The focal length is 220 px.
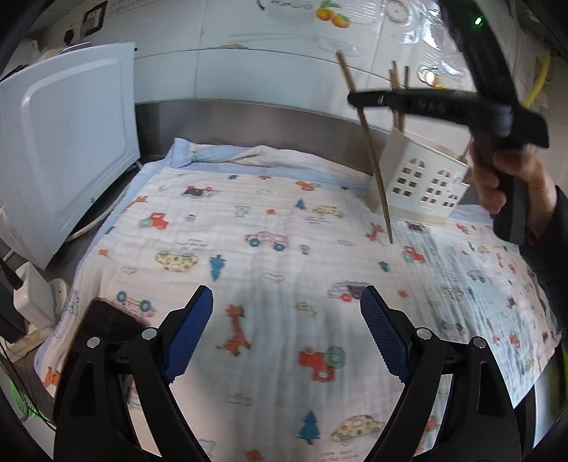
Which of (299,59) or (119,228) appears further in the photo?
(299,59)

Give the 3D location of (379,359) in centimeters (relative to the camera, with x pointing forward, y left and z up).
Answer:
(17.3, -9.1, -12.6)

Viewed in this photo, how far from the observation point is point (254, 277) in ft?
0.730

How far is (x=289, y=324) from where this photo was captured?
191 mm

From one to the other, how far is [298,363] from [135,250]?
0.215 m

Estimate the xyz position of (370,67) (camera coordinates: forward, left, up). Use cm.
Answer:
(31.1, -16.1, 30.9)

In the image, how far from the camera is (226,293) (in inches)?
7.98

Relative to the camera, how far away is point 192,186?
318 mm

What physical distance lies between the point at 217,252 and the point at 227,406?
0.529 ft

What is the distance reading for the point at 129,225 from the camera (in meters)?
0.238

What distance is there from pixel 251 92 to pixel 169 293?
1.200 feet

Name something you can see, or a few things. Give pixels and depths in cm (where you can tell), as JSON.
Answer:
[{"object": "white holder", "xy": [423, 177], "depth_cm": 29.5}, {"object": "dark phone", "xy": [110, 320], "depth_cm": 13.9}, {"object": "printed cotton cloth", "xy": [248, 221], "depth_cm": 28.4}, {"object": "white appliance", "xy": [70, 141]}]

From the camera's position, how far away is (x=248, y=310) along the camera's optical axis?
7.63 inches

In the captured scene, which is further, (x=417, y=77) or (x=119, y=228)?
(x=417, y=77)

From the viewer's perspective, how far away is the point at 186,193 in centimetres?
30.2

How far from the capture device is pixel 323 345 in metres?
0.179

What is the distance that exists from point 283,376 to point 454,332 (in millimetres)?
222

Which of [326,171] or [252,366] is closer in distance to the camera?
[252,366]
